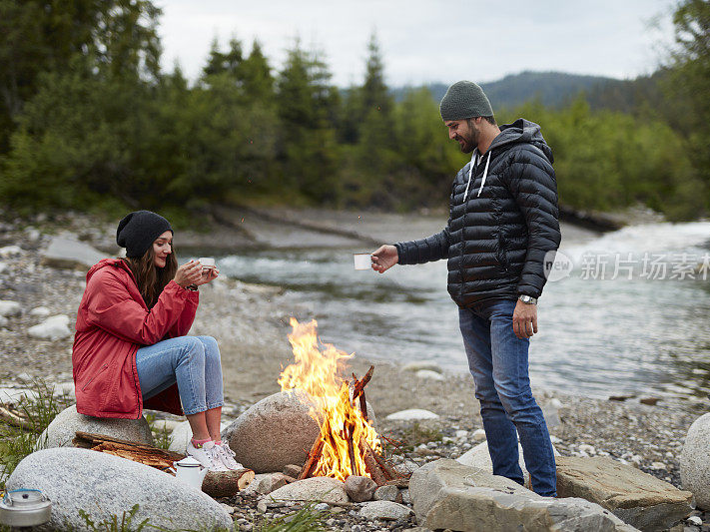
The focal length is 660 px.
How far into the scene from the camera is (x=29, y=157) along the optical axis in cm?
2605

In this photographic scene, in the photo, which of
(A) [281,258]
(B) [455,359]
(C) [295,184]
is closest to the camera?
(B) [455,359]

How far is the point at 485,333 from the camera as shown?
381cm

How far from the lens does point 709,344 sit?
10.8 m

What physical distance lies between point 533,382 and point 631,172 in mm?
52971

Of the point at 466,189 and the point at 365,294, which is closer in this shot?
the point at 466,189

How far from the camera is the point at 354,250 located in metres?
31.5

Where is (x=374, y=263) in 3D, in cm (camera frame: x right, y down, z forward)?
(12, -2, 406)

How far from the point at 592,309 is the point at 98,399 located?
1329 cm

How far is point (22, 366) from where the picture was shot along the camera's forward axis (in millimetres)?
7034

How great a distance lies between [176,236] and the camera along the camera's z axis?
33305 millimetres

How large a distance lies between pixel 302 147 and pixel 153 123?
482 inches

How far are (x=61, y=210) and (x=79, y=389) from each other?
25993 millimetres

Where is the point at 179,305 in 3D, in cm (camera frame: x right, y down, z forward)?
(-100, 23, 377)

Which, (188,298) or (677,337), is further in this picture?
(677,337)

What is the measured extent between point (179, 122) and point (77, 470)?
3307 centimetres

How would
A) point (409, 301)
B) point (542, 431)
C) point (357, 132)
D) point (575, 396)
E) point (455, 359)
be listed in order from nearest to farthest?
point (542, 431), point (575, 396), point (455, 359), point (409, 301), point (357, 132)

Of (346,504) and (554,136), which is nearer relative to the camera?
(346,504)

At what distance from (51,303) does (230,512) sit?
836 cm

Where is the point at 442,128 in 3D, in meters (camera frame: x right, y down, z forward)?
(6.60, -10.35, 49.18)

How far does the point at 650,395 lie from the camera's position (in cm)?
800

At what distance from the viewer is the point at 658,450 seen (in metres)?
5.67

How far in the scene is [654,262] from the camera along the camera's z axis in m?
25.7
